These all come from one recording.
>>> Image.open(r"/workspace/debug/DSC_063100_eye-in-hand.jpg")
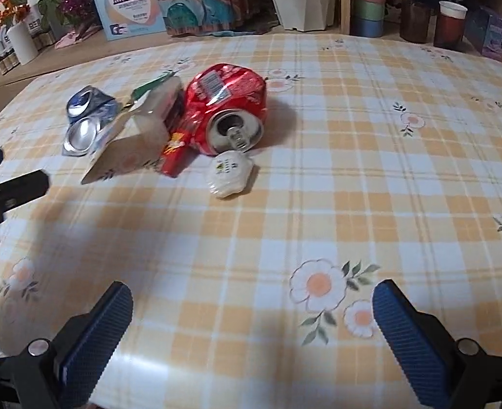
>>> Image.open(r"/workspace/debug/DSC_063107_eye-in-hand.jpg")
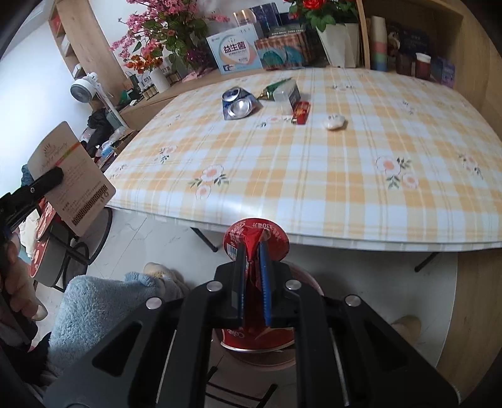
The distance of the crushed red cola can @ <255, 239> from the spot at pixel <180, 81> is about 145.3 centimetres.
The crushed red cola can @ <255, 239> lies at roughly 12.5 centimetres from the camera.
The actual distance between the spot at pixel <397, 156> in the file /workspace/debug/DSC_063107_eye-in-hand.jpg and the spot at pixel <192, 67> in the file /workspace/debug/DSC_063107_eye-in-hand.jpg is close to 129.8 centimetres.
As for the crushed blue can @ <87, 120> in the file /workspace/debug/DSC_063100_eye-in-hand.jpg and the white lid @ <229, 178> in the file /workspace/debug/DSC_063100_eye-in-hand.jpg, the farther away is the crushed blue can.
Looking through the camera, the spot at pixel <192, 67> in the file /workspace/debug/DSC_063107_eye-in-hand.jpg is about 102.0 centimetres away.
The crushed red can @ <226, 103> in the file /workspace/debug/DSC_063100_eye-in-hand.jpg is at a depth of 25.7 centimetres.
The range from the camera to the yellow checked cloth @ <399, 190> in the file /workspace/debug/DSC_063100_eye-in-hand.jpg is 23.9 centimetres.
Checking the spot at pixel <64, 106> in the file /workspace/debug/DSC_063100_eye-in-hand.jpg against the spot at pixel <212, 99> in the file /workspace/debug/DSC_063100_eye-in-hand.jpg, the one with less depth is the spot at pixel <212, 99> in the file /workspace/debug/DSC_063100_eye-in-hand.jpg.
